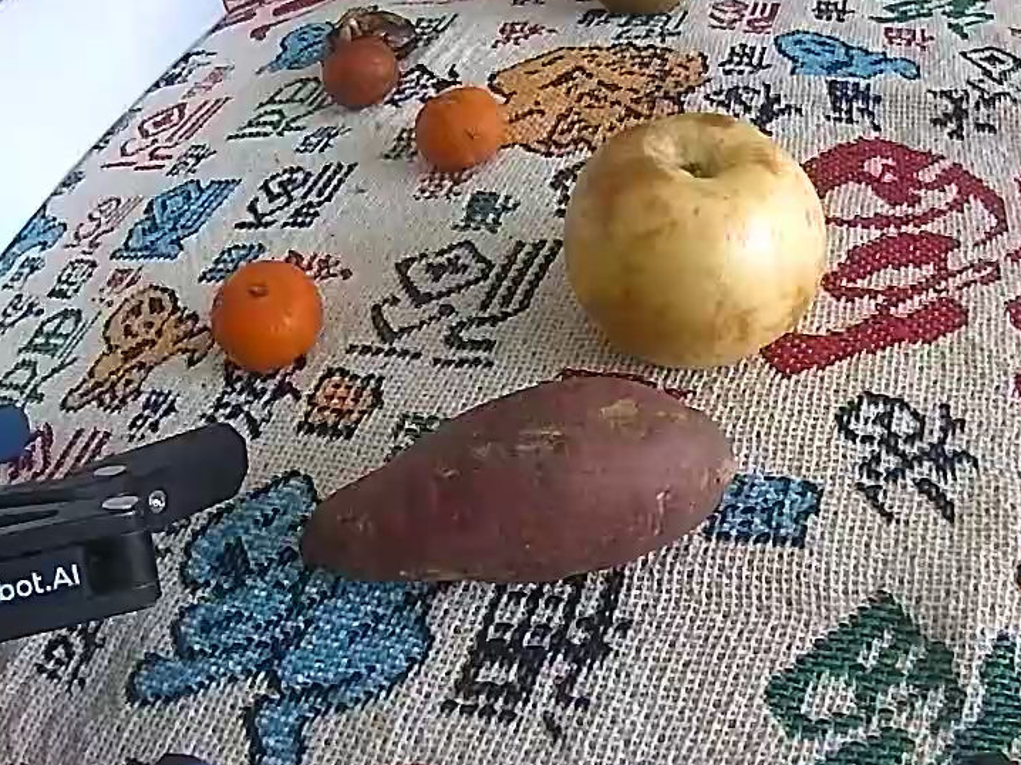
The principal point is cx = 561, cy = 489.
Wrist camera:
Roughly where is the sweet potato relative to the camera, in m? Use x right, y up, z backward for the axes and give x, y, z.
[-0.002, 0.007, -0.164]

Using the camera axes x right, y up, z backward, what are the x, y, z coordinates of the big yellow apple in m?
[0.025, 0.061, -0.182]

